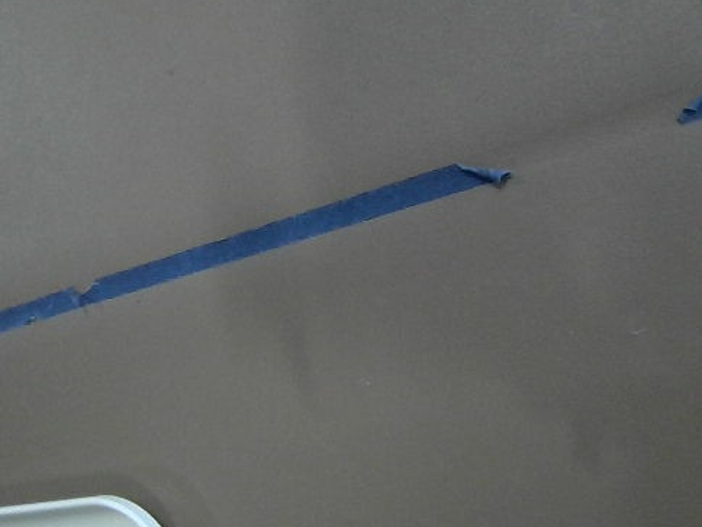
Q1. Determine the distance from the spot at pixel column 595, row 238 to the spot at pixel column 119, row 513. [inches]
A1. 8.9in

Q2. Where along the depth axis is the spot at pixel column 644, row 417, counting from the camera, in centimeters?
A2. 20.8cm

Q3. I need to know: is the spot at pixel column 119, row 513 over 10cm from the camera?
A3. Yes

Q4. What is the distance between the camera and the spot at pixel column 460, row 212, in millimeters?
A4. 231mm

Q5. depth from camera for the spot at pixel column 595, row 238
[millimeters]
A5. 213mm

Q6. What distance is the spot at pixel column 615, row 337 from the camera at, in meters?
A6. 0.211m

